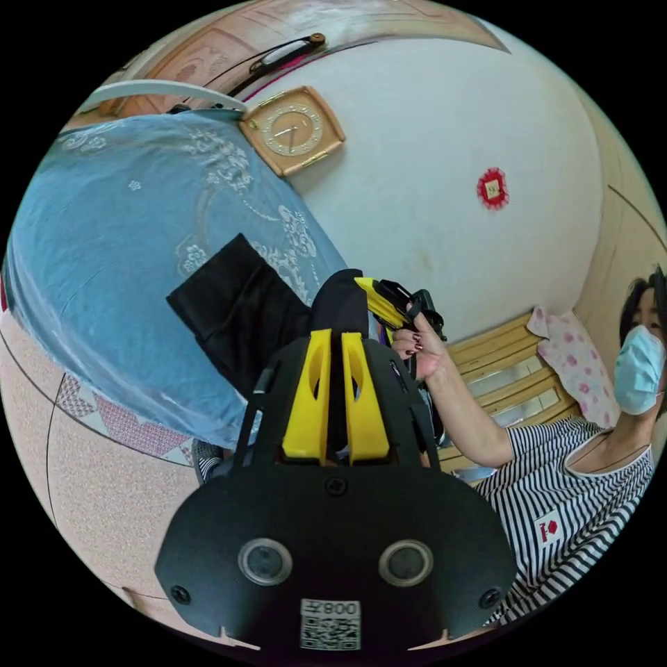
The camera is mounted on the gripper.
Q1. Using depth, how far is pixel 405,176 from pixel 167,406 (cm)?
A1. Roughly 152.3 cm.

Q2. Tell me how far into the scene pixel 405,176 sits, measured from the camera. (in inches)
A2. Roughly 36.4 in.

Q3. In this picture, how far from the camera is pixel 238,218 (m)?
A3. Roughly 0.461 m.

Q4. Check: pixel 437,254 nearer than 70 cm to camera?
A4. No.

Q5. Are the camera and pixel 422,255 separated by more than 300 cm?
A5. No.

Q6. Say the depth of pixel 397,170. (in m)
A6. Roughly 0.902 m.

